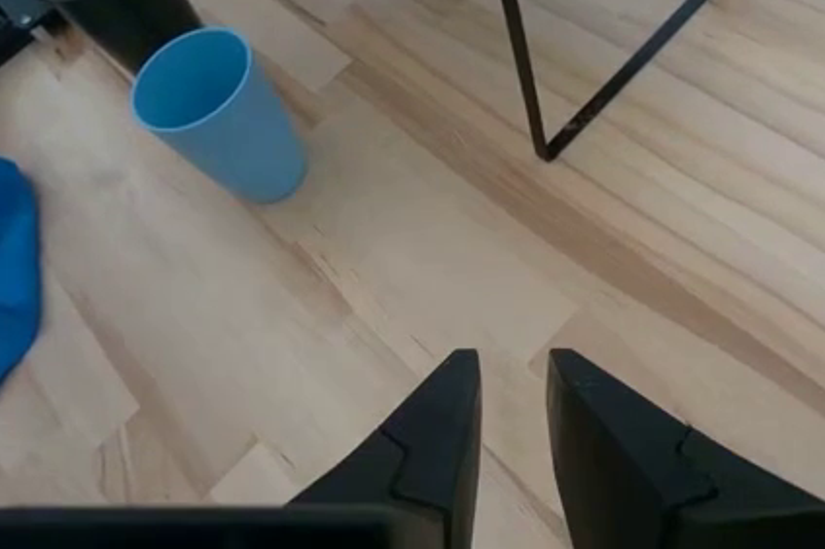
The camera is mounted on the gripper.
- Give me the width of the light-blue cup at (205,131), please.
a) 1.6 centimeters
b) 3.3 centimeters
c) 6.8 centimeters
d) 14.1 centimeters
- c
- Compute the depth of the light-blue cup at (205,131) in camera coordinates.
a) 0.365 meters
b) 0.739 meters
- a
